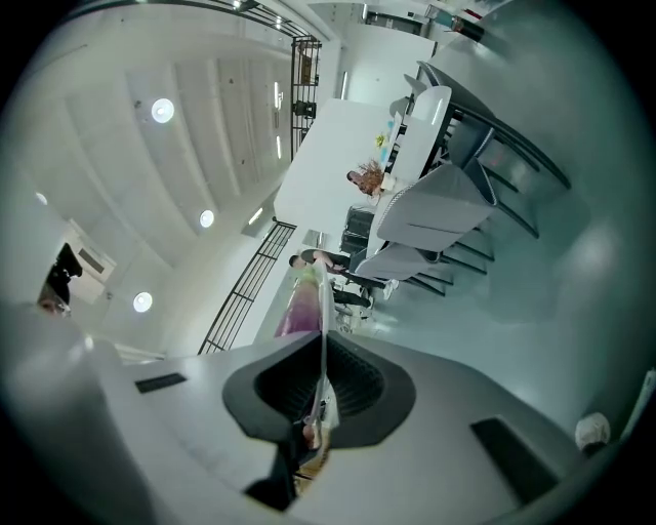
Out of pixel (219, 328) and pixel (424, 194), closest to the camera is pixel (424, 194).
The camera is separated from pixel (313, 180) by 4.24 m.
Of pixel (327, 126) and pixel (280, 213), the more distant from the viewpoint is pixel (280, 213).
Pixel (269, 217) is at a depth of 6.66 m.
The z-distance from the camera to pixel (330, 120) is 2.84 m.
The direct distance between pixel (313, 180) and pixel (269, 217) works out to 3.29 m.
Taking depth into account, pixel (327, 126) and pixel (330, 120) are 0.16 m apart.
